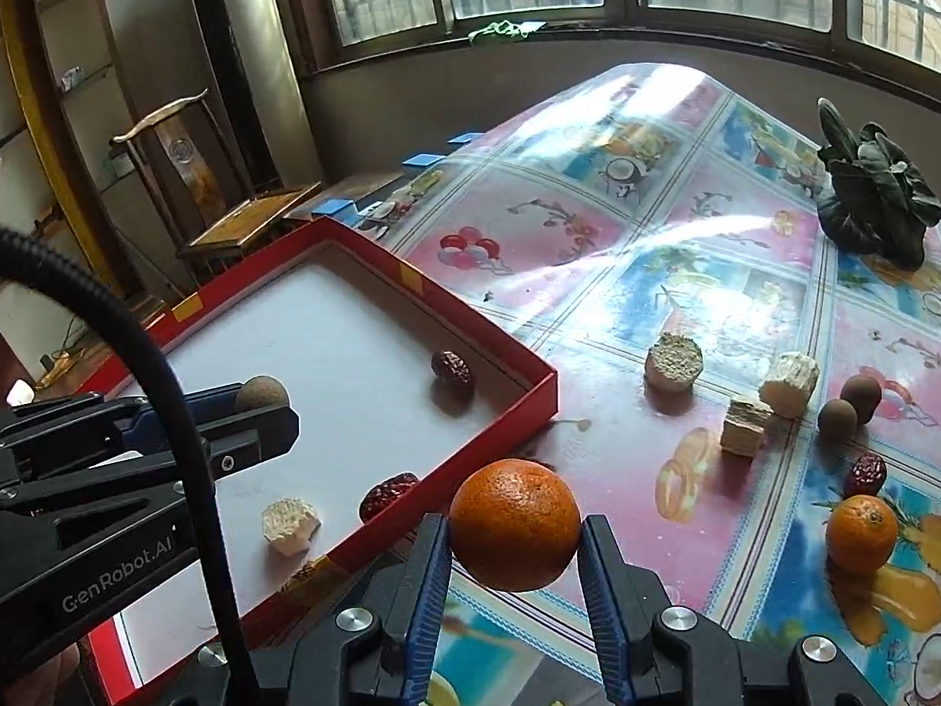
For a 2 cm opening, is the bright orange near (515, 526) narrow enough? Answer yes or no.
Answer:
no
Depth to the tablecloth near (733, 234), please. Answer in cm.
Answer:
33.3 cm
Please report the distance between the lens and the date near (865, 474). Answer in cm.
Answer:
16.7 cm
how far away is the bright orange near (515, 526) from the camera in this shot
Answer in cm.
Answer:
10.9 cm
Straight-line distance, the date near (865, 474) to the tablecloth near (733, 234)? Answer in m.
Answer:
0.240 m
